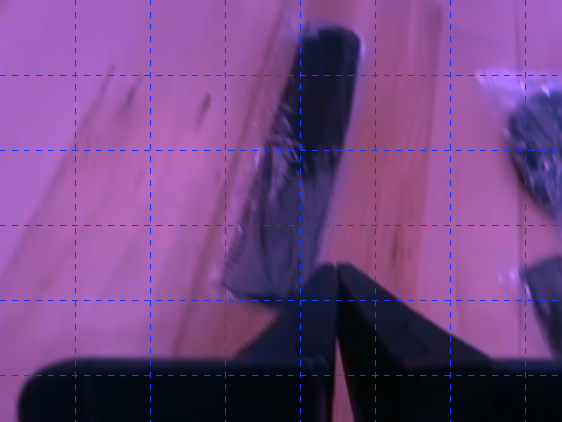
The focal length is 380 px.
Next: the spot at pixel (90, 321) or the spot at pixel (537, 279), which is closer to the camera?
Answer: the spot at pixel (90, 321)
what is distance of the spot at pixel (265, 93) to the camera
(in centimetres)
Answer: 15.4 centimetres
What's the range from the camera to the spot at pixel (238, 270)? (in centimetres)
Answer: 12.8 centimetres
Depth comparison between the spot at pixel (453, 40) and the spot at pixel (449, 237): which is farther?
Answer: the spot at pixel (453, 40)
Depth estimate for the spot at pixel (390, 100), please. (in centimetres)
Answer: 16.4 centimetres
